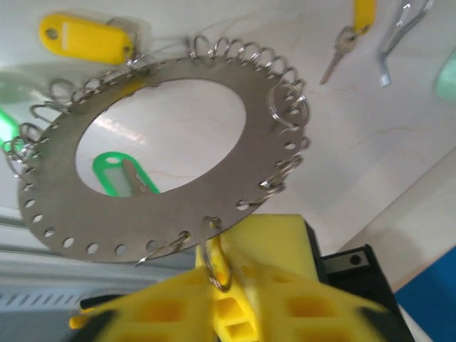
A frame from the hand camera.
Does the yellow-headed key at (82,37) lie on the left-hand or right-hand side of the gripper?
=> left
After a 20 centimeters push forward along its pointing axis, is the end effector still shy of the yellow-headed key at (82,37)? (Y/N)
=> N
